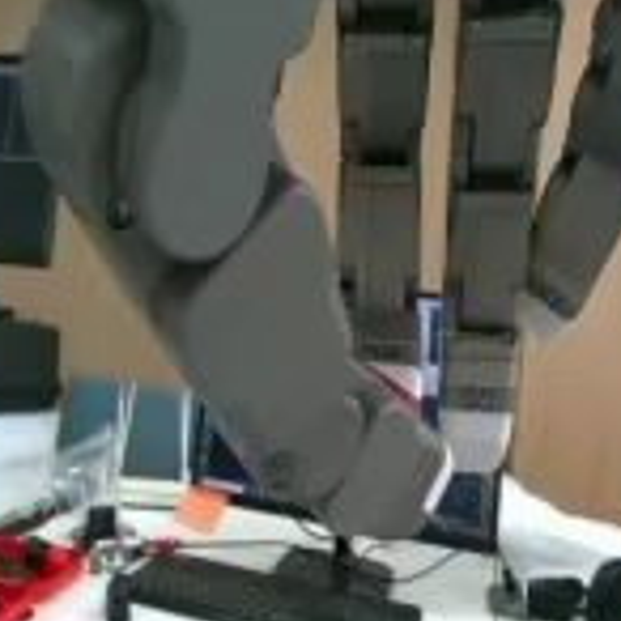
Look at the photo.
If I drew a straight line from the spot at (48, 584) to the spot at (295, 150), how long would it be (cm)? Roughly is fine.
224 centimetres
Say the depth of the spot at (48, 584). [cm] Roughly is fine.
80 centimetres
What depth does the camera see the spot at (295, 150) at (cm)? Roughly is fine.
285 centimetres
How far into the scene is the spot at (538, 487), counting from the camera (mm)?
2322 millimetres
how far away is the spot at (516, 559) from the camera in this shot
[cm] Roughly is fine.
99 centimetres
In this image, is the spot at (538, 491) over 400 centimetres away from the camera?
no
